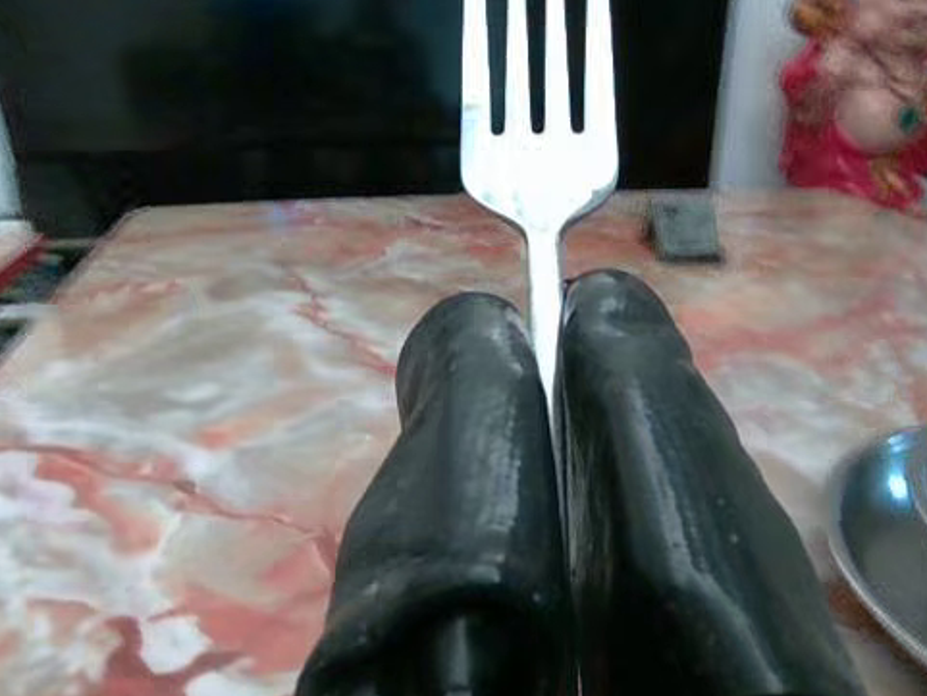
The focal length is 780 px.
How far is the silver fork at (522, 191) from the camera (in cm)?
11.0
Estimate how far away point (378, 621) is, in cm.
6.9
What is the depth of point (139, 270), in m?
0.646
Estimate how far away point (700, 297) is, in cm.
60.5
